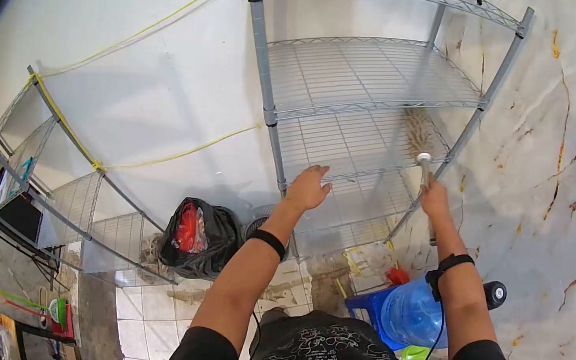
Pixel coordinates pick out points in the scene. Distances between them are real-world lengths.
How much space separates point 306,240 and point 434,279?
1.113 m

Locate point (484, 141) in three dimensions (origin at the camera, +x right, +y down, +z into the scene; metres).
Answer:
(0.601, -0.134, 0.565)

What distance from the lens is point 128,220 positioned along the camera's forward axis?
1214mm

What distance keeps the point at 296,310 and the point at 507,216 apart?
3.881ft

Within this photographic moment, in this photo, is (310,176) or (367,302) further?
(367,302)

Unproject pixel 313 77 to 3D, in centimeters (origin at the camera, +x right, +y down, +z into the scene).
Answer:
(5.4, -24.2, 53.6)

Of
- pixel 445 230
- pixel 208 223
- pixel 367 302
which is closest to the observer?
pixel 445 230

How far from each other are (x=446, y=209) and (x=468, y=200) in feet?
1.093

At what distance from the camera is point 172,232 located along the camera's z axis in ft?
3.298

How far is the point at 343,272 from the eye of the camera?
4.538 ft

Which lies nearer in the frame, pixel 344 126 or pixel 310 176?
pixel 310 176

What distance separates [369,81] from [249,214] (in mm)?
1120

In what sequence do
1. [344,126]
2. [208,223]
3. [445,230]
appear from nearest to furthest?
1. [445,230]
2. [344,126]
3. [208,223]

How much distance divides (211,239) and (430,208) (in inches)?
34.73

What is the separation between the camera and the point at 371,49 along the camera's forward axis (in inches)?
24.62

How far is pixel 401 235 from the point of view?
1286 millimetres

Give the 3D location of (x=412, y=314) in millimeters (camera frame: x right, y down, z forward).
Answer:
(436, 486, 691)

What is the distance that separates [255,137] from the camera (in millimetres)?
1058

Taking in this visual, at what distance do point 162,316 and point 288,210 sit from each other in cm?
143.2

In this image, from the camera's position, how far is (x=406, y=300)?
2.391ft

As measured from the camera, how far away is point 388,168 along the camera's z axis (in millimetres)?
676

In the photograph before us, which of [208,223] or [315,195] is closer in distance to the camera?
[315,195]

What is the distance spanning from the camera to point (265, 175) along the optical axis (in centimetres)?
121.0
